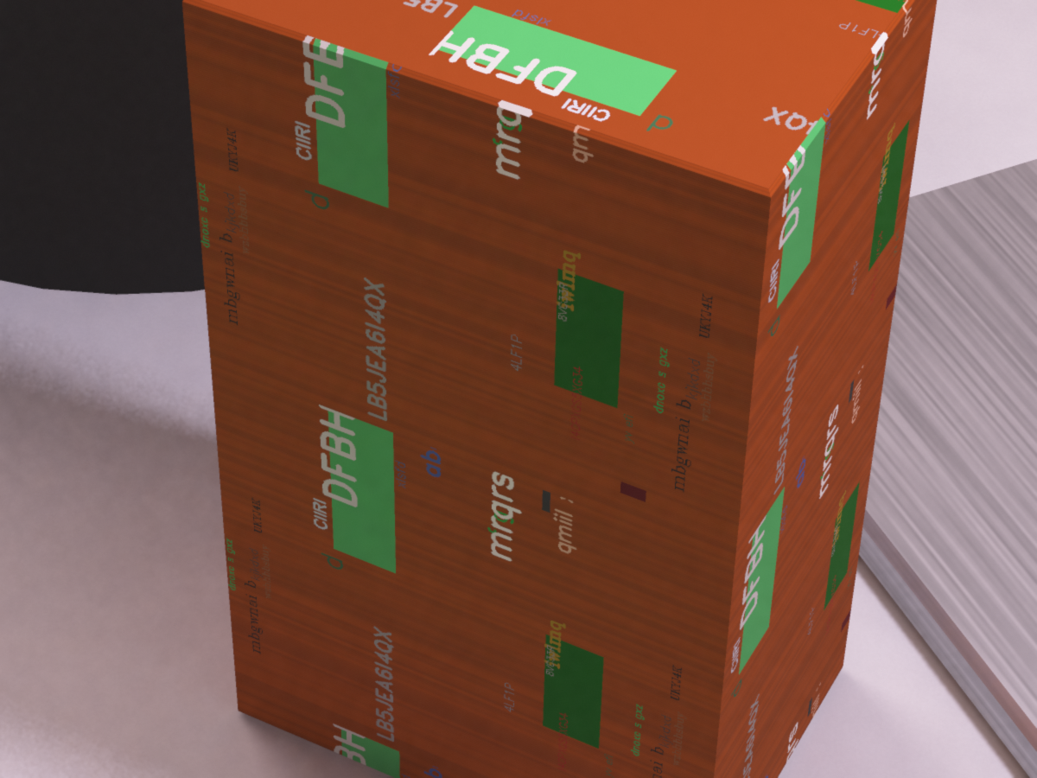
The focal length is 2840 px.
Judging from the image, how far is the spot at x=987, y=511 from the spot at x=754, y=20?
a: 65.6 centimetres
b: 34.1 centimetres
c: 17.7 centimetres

c

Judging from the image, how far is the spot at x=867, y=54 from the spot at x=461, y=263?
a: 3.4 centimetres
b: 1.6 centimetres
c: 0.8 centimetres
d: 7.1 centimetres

d

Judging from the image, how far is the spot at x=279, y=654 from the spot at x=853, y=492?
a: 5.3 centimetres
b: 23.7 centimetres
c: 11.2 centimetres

c

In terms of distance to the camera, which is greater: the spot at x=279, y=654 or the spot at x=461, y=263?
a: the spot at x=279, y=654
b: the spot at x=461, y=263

a

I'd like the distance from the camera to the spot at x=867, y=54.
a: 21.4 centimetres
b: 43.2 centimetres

b

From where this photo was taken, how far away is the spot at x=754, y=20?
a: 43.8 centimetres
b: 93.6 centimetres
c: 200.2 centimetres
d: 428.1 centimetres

a

